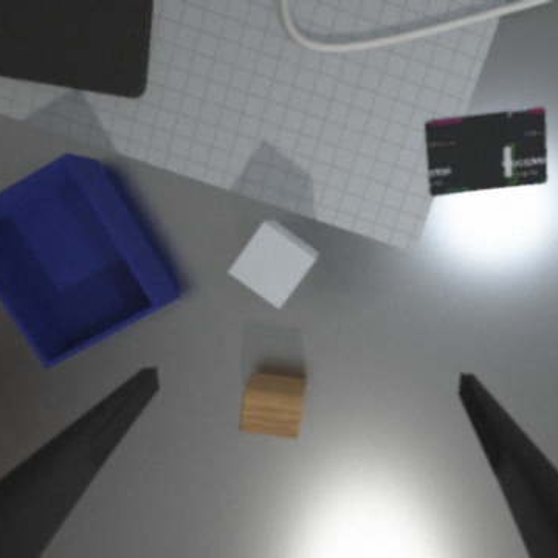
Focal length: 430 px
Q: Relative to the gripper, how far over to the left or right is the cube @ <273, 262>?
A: Left by 3.5 cm
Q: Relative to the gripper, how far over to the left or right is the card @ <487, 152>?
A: Right by 11.4 cm
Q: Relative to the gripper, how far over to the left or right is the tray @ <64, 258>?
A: Left by 20.0 cm
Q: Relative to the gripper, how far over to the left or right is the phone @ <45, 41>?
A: Left by 19.4 cm
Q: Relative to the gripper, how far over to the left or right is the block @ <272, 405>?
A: Left by 4.0 cm
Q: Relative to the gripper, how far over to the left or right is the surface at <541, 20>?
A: Right by 14.7 cm
